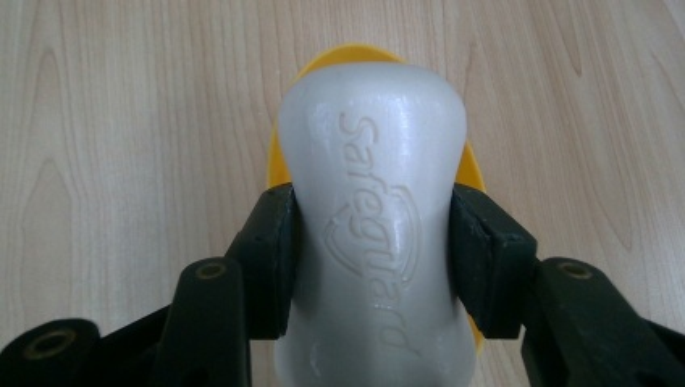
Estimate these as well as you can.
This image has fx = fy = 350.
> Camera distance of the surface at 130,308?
16.2 centimeters
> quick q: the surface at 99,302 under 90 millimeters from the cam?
no
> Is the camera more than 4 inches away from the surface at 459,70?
yes
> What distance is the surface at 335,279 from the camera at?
7.6 centimeters
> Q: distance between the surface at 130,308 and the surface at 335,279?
13.4 centimeters
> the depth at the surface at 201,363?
4.7 centimeters
